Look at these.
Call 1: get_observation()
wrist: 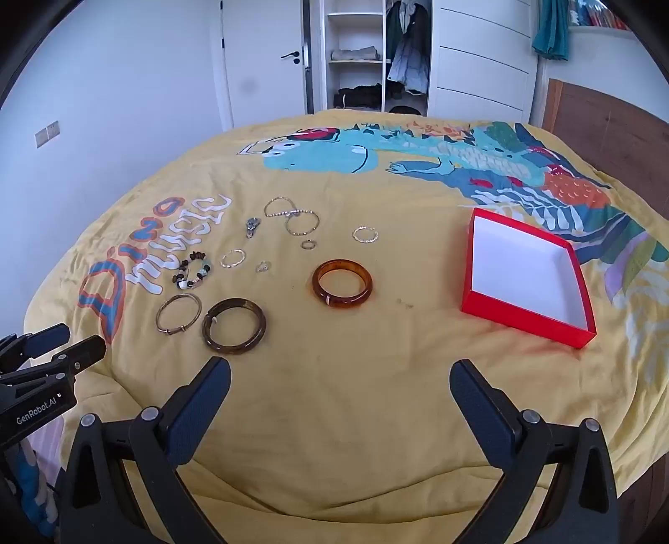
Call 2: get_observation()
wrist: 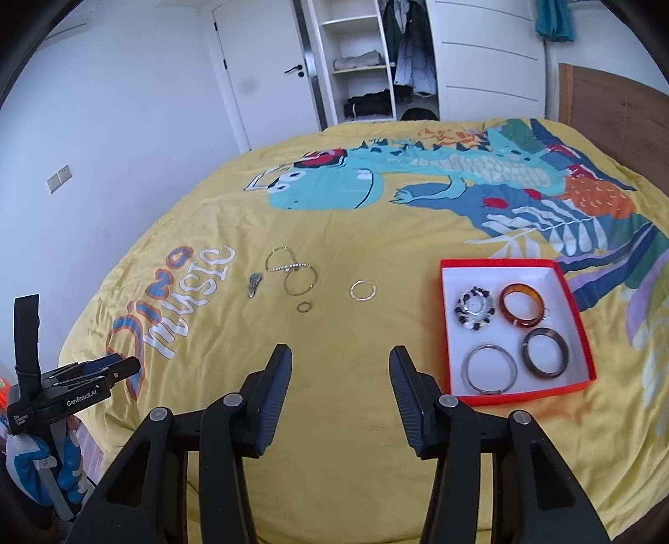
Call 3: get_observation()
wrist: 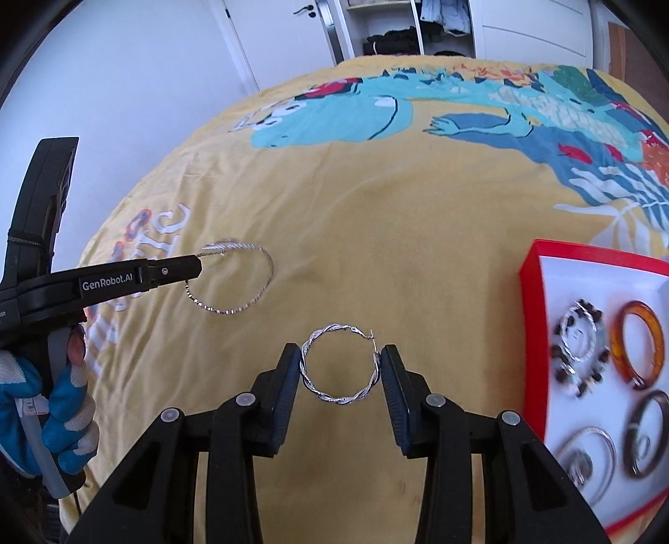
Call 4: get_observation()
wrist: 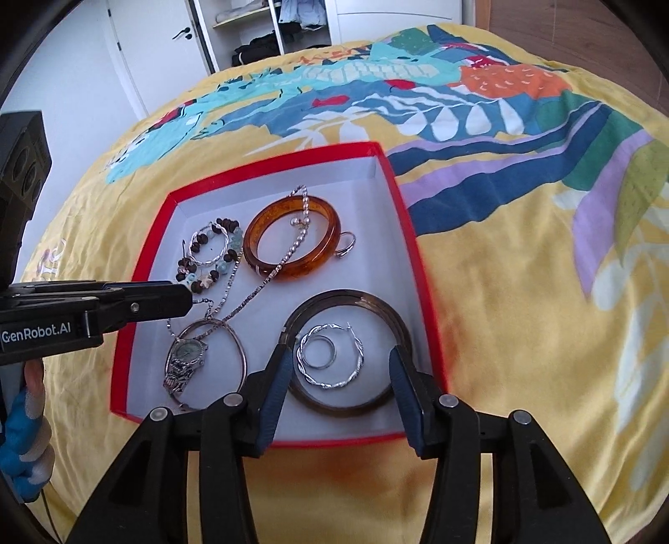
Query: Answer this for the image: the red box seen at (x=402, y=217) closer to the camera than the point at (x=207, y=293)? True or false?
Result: True.
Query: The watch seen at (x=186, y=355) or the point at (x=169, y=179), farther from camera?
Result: The point at (x=169, y=179).
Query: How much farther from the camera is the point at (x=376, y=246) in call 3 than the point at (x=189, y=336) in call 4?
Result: 0.048 m.
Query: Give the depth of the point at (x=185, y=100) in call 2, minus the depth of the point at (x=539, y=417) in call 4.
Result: 1.304 m.
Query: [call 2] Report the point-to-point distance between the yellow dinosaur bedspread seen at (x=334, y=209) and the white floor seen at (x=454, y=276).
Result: 0.310 m.
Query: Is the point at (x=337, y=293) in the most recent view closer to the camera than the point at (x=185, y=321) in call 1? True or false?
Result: True.
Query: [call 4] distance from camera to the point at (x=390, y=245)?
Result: 0.169 m.
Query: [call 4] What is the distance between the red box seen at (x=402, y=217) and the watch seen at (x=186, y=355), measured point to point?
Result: 0.169 m.
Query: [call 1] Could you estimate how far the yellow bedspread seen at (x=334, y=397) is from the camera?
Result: 0.224 m.
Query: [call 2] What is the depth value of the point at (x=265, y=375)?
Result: 0.087 m.
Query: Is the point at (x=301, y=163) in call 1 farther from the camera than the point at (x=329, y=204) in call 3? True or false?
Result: True.
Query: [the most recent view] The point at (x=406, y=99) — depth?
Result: 0.307 m.
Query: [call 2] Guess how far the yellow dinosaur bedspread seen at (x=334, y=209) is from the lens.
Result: 0.561 m.
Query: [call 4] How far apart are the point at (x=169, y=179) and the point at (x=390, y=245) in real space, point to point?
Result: 0.327 m.
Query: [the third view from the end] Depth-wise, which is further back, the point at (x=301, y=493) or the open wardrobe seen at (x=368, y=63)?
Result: The open wardrobe seen at (x=368, y=63).
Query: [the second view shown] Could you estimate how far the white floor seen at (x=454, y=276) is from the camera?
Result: 0.366 m.
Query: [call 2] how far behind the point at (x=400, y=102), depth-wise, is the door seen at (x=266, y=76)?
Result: 0.218 m.
